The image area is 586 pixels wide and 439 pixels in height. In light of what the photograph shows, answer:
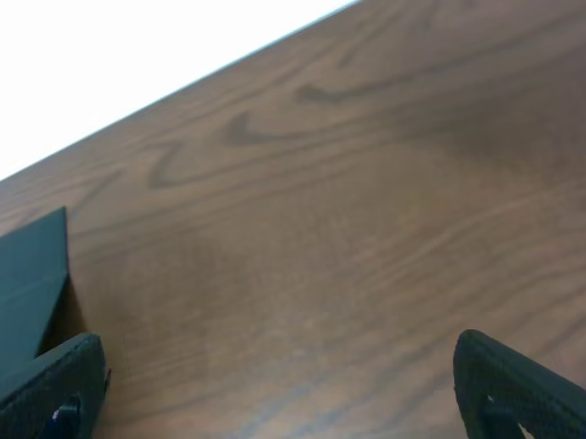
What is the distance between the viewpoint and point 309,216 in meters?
0.325

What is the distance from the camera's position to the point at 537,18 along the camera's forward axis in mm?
309

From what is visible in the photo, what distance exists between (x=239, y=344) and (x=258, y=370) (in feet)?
0.081

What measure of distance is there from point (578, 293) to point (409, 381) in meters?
0.118

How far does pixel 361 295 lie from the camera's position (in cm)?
29.5

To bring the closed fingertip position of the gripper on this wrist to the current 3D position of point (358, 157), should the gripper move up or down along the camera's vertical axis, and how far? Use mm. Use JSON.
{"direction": "up", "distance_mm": 85}

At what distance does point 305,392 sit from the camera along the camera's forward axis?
11.38 inches

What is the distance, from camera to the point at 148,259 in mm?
367

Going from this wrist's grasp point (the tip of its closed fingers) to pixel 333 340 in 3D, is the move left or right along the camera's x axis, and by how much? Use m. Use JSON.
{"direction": "right", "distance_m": 0.035}

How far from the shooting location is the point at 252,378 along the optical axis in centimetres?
30.4

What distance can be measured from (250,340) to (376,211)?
5.56 inches

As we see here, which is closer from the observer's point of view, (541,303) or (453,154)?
(541,303)

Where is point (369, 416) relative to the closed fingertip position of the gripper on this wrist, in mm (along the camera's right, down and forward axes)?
(56, 99, 176)

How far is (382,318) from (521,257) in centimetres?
10.0

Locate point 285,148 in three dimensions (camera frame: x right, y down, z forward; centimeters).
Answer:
(-0.7, -6.3, 35.1)

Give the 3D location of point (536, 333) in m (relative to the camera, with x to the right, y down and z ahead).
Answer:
(0.152, 0.071, 0.254)

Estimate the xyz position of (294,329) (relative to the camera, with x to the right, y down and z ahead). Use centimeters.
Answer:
(0.1, 8.4, 30.4)

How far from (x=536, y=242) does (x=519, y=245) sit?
0.034ft

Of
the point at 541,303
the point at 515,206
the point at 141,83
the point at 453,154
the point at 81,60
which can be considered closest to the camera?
the point at 541,303

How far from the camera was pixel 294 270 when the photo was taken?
31.7 cm

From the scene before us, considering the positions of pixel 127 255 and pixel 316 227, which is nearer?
pixel 316 227

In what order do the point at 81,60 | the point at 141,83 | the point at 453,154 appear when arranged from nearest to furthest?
the point at 453,154, the point at 81,60, the point at 141,83

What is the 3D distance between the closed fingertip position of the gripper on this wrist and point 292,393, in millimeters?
218

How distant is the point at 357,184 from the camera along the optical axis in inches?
12.60

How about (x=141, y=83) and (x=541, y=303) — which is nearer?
(x=541, y=303)

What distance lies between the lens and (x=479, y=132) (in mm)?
300

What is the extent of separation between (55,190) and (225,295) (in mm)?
255
